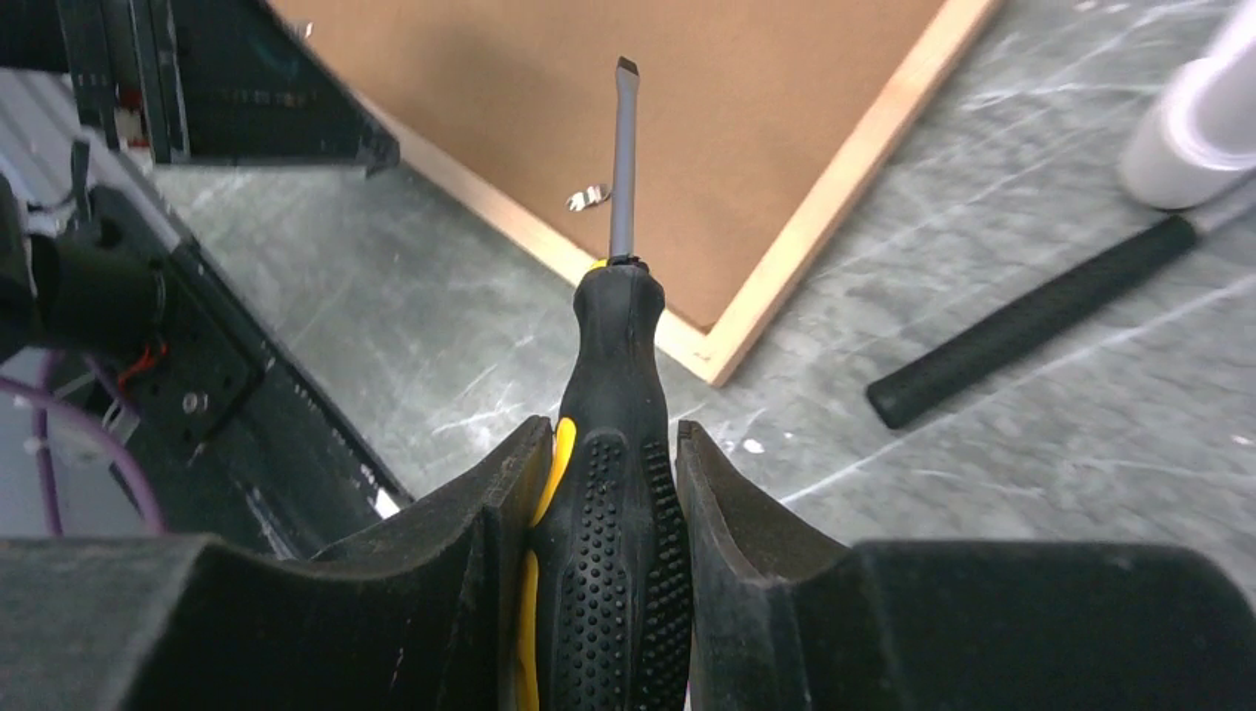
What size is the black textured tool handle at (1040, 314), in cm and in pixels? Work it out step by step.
True span ≈ 12.7 cm
Edges: (877, 411), (1191, 227)
Span in the image = √((1191 − 877)² + (411 − 227)²) = 364 px
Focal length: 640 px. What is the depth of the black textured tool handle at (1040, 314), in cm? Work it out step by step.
Distance = focal length × true span / span in the image = 640 × 12.7 / 364 = 22.3 cm
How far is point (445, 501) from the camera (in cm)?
9.4
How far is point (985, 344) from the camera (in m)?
0.242
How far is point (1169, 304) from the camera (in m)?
0.237
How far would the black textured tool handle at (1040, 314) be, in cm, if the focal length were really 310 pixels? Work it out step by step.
Distance = focal length × true span / span in the image = 310 × 12.7 / 364 = 10.8 cm
